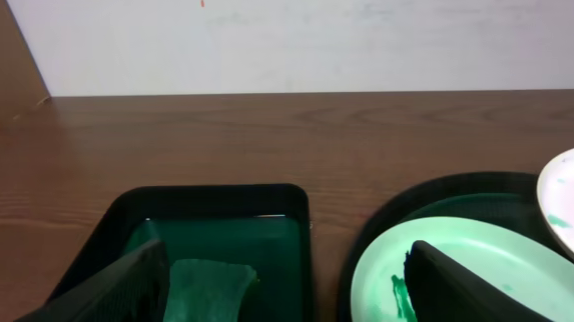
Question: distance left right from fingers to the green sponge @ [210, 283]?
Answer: Best guess: 57 millimetres to the left.

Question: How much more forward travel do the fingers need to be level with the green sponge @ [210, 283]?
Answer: 100 millimetres ahead.

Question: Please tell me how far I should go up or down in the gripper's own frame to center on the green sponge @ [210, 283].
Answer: I'd say 129 millimetres down.

